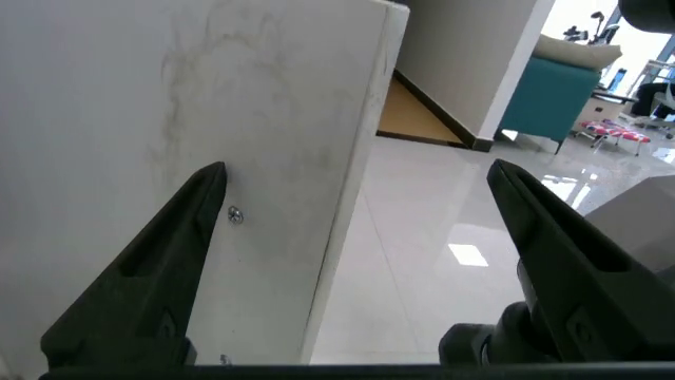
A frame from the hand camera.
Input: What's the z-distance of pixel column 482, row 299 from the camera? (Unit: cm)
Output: 105.3
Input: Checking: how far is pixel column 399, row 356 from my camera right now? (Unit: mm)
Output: 811
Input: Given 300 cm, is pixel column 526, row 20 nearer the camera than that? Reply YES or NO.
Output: YES
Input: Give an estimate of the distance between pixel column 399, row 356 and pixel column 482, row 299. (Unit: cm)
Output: 39.1
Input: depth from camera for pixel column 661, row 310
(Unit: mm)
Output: 70
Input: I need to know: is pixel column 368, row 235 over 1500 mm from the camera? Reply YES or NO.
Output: NO
